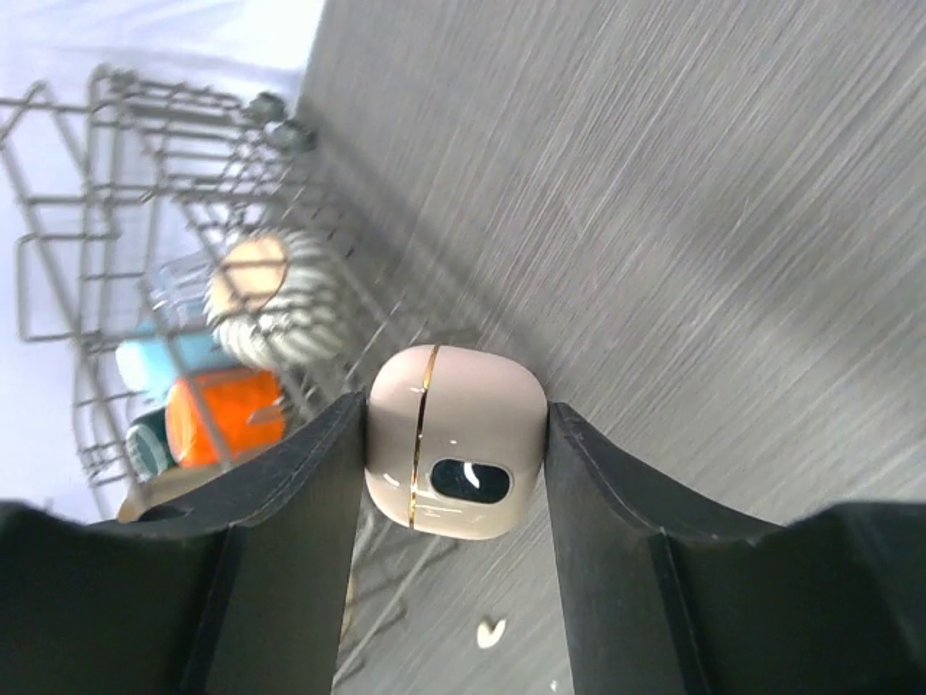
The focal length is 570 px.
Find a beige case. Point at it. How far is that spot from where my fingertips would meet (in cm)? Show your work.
Where the fingertips would meet: at (454, 415), depth ≈ 14.9 cm
Beige case: at (468, 406), depth ≈ 12.6 cm
Ahead = object depth − fingertip depth = 12.6 − 14.9 = -2.3 cm
Right of the fingertips ≈ 0.3 cm
Down from the fingertips ≈ -0.5 cm
Straight-line distance = √(ahead² + right² + down²) = √((-2.3)² + 0.3² + (-0.5)²) = 2.4 cm
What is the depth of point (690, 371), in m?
0.31
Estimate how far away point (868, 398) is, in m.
0.26
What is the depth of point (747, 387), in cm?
29.1
